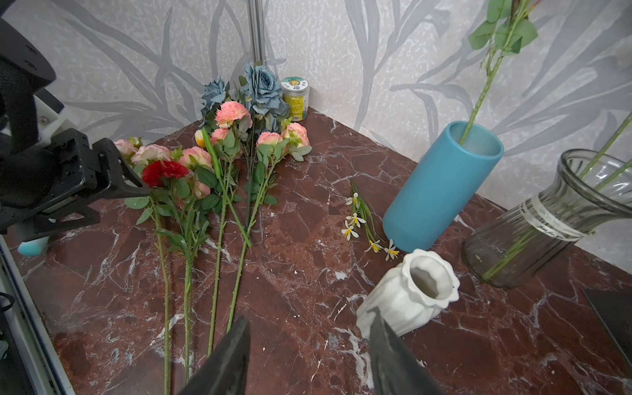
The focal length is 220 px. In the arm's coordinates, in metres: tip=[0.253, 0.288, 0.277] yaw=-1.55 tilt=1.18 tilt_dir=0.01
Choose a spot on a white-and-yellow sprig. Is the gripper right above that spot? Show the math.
White-and-yellow sprig: at (347, 231)
Spot straight below the gripper: (303, 381)
Gap right in the image ≈ 0.079 m
Gap up in the image ≈ 0.215 m
Image right, in the arm's axes = (cos(yaw), sin(yaw)) = (cos(-1.55), sin(-1.55)) = (0.021, -1.000)
Image up, in the arm's axes = (-sin(yaw), cos(yaw)) = (1.000, 0.021)
Move = gap right × image right + gap up × image up = 0.079 × (0.021, -1.000) + 0.215 × (1.000, 0.021) = (0.217, -0.074) m
New position = tip + move = (0.253, 0.288) + (0.217, -0.074) = (0.470, 0.214) m
Distance to move = √(0.217² + (-0.074)²) = 0.229 m
Lined up (within 0.02 m)? 0.229 ≥ 0.02, so no
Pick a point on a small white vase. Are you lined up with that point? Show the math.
Small white vase: at (415, 290)
Spot straight below the gripper: (303, 381)
Gap right in the image ≈ 0.097 m
Gap up in the image ≈ 0.049 m
Image right, in the arm's axes = (cos(yaw), sin(yaw)) = (cos(-1.55), sin(-1.55)) = (0.021, -1.000)
Image up, in the arm's axes = (-sin(yaw), cos(yaw)) = (1.000, 0.021)
Move = gap right × image right + gap up × image up = 0.097 × (0.021, -1.000) + 0.049 × (1.000, 0.021) = (0.051, -0.096) m
New position = tip + move = (0.253, 0.288) + (0.051, -0.096) = (0.304, 0.192) m
Distance to move = √(0.051² + (-0.096)²) = 0.109 m
Lined up (within 0.02 m)? 0.109 ≥ 0.02, so no
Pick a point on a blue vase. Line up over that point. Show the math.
Blue vase: at (453, 169)
Spot straight below the gripper: (303, 381)
Gap right in the image ≈ 0.185 m
Gap up in the image ≈ 0.191 m
Image right, in the arm's axes = (cos(yaw), sin(yaw)) = (cos(-1.55), sin(-1.55)) = (0.021, -1.000)
Image up, in the arm's axes = (-sin(yaw), cos(yaw)) = (1.000, 0.021)
Move = gap right × image right + gap up × image up = 0.185 × (0.021, -1.000) + 0.191 × (1.000, 0.021) = (0.195, -0.181) m
New position = tip + move = (0.253, 0.288) + (0.195, -0.181) = (0.448, 0.107) m
Distance to move = √(0.195² + (-0.181)²) = 0.266 m
Already lined up (within 0.02 m)? 0.266 ≥ 0.02, so no
